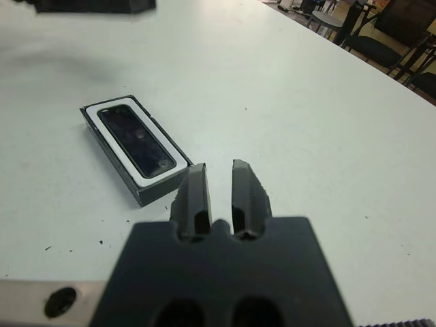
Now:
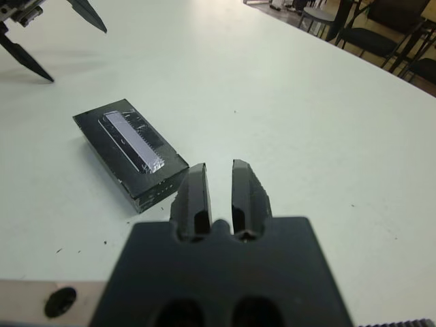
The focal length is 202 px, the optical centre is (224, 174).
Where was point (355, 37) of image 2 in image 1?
[361, 45]
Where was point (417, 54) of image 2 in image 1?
[419, 68]
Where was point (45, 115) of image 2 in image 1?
[47, 98]
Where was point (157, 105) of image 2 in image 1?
[163, 97]
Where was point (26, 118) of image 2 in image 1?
[26, 99]
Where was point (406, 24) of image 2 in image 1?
[412, 36]
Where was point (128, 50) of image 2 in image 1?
[136, 38]
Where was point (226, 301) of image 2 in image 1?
on the gripper
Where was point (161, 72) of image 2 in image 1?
[169, 64]
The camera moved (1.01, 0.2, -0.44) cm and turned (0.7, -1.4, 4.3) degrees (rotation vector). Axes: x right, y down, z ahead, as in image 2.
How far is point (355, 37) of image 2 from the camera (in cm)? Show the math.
In image 1: (361, 45)
Lens distortion: small
Without the rotation = (361, 45) rotated by (-0.7, 1.4, -4.3) degrees = (357, 36)
Disparity in x = 357 - 355 = 2 px, too small to triangulate
Estimated depth ≈ 202.9 cm
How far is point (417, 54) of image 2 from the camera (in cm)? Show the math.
In image 1: (419, 68)
Lens distortion: too large to triangulate
Estimated depth ≈ 192.3 cm
